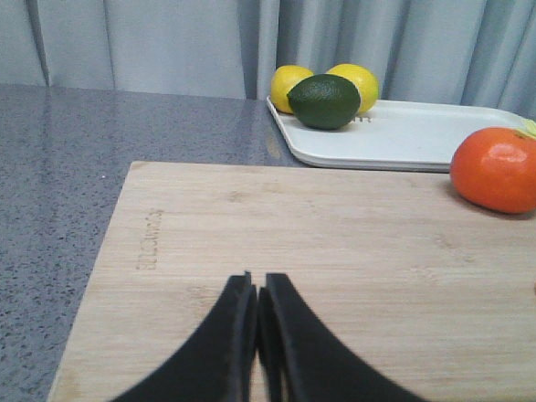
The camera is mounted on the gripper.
Q1. To keep a napkin apart from the wooden cutting board seen at <419, 276>, which side of the photo, right or left, should it be placed on?
A1. left

Q2. Facing the same way as the lens, would the wooden cutting board seen at <419, 276> be off to your right or left?
A2. right

